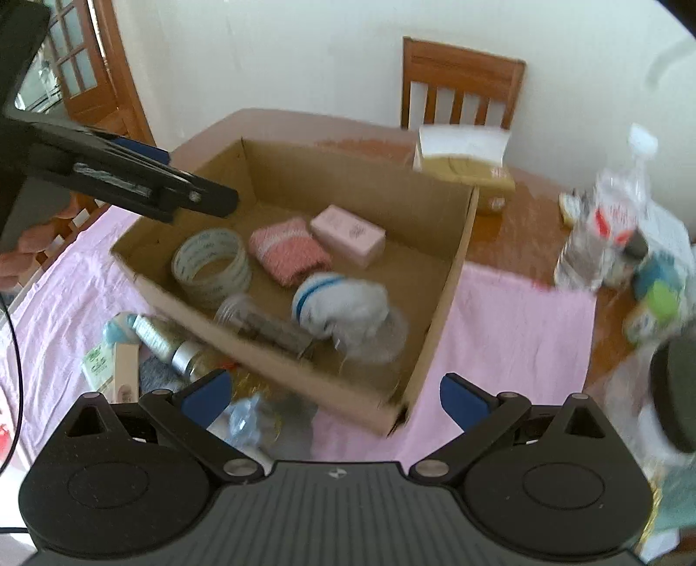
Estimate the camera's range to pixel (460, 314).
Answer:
That's 0.319 meters.
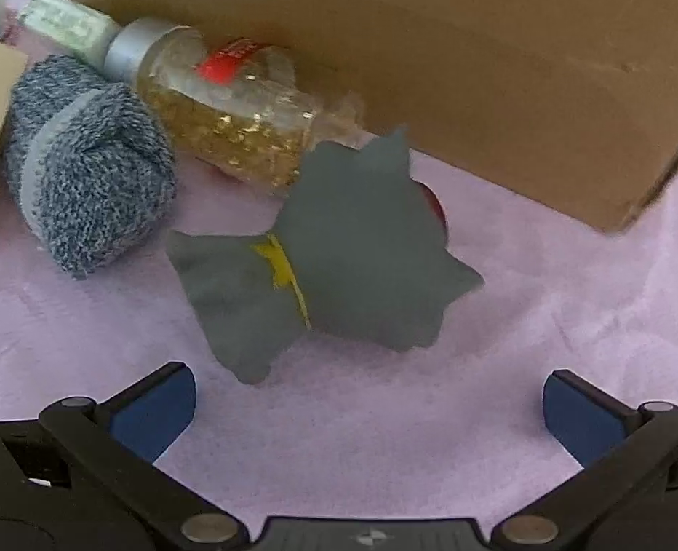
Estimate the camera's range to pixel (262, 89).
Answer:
That's 0.154 meters.
